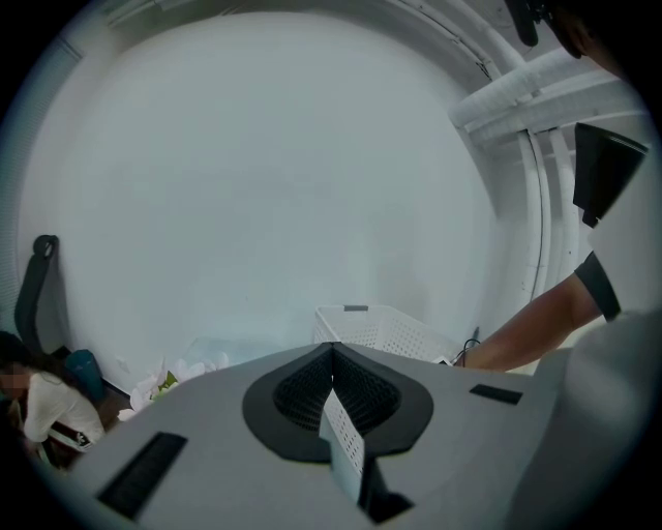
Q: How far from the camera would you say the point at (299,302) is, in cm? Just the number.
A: 49.0
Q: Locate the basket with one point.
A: (385,329)
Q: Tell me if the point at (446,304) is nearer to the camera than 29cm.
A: no
